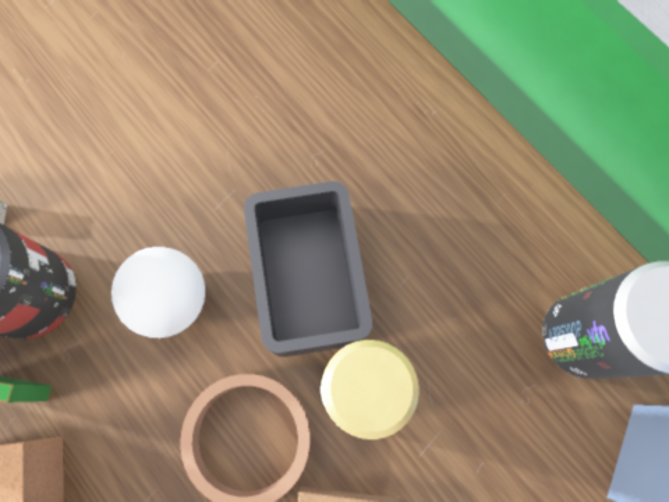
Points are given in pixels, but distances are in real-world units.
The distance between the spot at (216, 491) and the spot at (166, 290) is 15 cm.
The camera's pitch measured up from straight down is 14 degrees.
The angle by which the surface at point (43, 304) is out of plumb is 0 degrees.
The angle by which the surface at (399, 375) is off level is 0 degrees.
